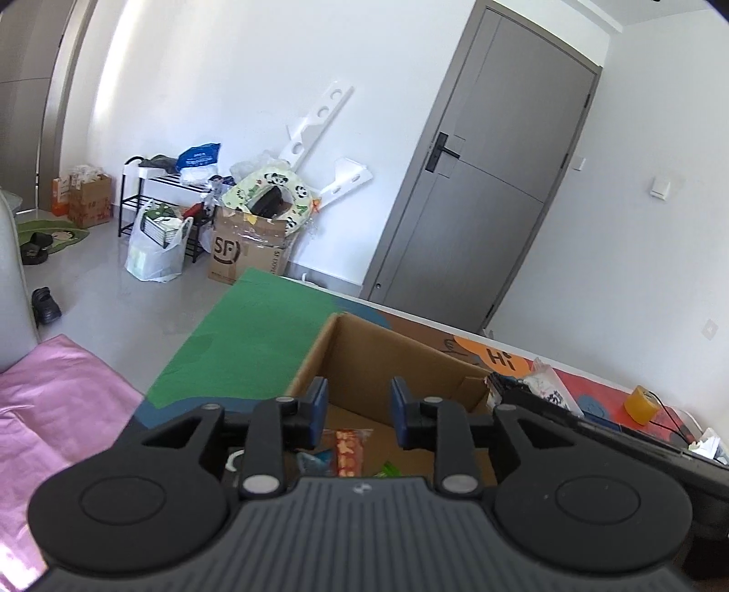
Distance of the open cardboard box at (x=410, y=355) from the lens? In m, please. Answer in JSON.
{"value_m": 0.28}
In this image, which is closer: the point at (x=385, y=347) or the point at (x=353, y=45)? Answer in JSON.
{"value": "point at (x=385, y=347)"}
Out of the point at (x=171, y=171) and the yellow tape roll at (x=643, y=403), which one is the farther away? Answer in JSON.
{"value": "point at (x=171, y=171)"}
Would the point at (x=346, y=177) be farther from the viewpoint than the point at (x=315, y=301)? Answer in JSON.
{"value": true}
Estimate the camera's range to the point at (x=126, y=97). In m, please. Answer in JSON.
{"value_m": 1.50}
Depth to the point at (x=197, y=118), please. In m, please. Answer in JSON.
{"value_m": 1.60}
